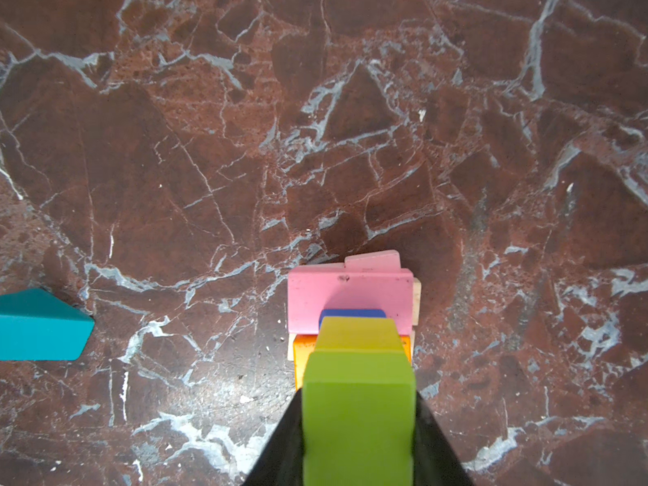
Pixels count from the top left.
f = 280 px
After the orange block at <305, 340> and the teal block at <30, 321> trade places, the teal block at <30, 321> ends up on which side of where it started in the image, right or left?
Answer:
right
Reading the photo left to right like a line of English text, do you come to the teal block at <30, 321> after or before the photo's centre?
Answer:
before
